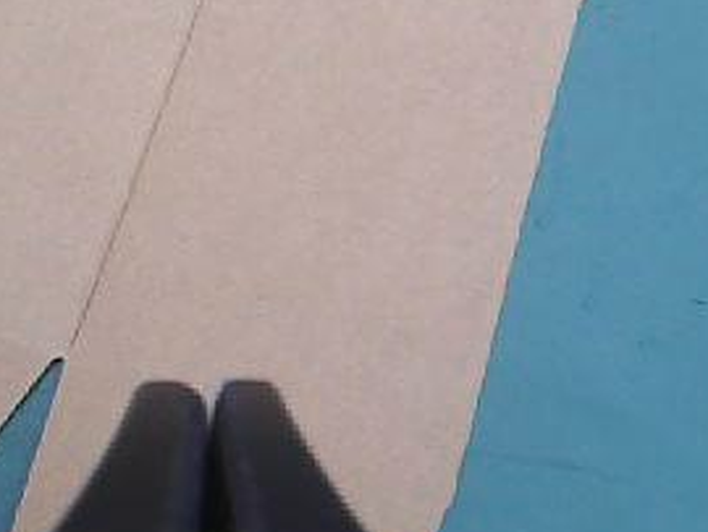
i need the depth for the spot at [135, 234] Answer: 32.4 centimeters.
Looking at this photo, what's the depth of the spot at [620, 349]? Answer: 33.6 centimeters.
Depth of the spot at [360, 362] from the viewer? Answer: 32.5 centimeters.
How far does the camera sit from the spot at [373, 116]? Answer: 34.2 centimeters.
Please report the distance between the lens and the spot at [226, 166]. Answer: 33.3 centimeters.
